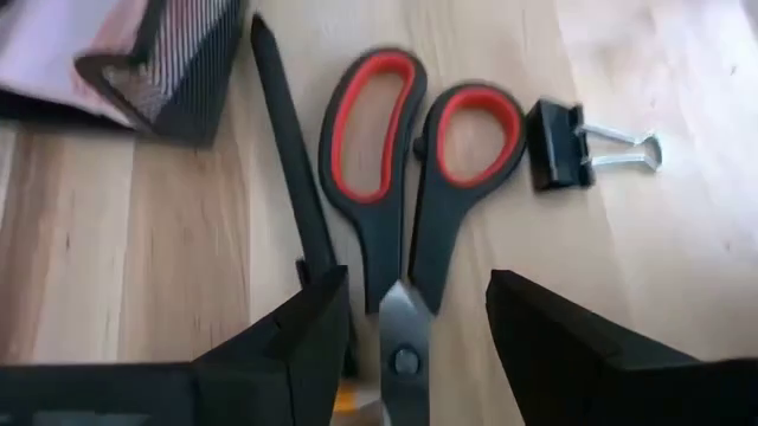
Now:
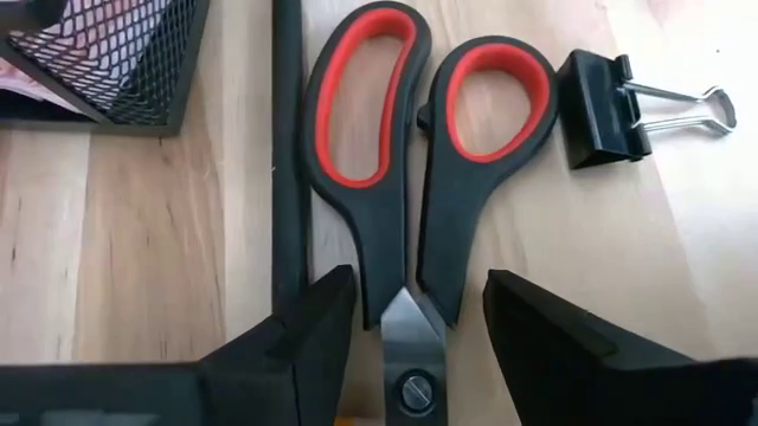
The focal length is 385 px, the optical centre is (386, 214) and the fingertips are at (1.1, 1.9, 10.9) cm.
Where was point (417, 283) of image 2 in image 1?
[409, 280]
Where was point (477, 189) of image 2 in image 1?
[459, 206]
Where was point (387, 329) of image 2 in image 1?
[384, 313]
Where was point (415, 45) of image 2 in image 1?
[414, 85]
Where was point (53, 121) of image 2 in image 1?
[102, 130]
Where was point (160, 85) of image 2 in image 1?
[198, 103]
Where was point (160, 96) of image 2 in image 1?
[197, 112]
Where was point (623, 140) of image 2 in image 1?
[575, 172]
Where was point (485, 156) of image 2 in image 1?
[466, 180]
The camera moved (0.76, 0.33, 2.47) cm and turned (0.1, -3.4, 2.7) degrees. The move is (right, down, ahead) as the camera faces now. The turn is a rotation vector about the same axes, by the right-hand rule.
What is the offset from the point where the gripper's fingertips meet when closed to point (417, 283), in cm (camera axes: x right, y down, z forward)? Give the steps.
Same point in image 1: (409, 280)
Lens distortion: small
Corrected for the turn = (409, 280) rotated by (-0.1, 3.4, -2.7) degrees = (435, 279)
Parallax in x = 435 - 417 = 18 px
Pixels from centre = 435 - 386 = 49 px
Depth = (focal length · move right - pixels from centre · move ahead) / parallax = (385 · 0.76 - 49 · 2.47) / 18 = (292.6 - 121.03) / 18 = 171.57 / 18 = 9.5 cm
Right of the camera = (x - centre x) · depth / focal length = (417 - 386) · 9.5 / 385 = 0.8 cm
Down from the camera = (y - centre y) · depth / focal length = (283 - 214) · 9.5 / 385 = 1.7 cm
From the fingertips = (right, down, depth) - fingertips = (0.8, 1.7, 9.5) - (1.1, 1.9, 10.9) = (-0.3, -0.2, -1.4) cm
Between the fingers? yes
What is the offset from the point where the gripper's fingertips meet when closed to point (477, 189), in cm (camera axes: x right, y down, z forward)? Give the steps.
Same point in image 1: (459, 206)
Lens distortion: small, but there's too little parallax to triangulate reliably
Estimated depth ≈ 10.4 cm
Right of the camera = (x - centre x) · depth / focal length = (477 - 386) · 10.4 / 385 = 2.5 cm
Down from the camera = (y - centre y) · depth / focal length = (189 - 214) · 10.4 / 385 = -0.7 cm
From the fingertips = (right, down, depth) - fingertips = (2.5, -0.7, 10.4) - (1.1, 1.9, 10.9) = (1.4, -2.6, -0.5) cm
Between the fingers? no
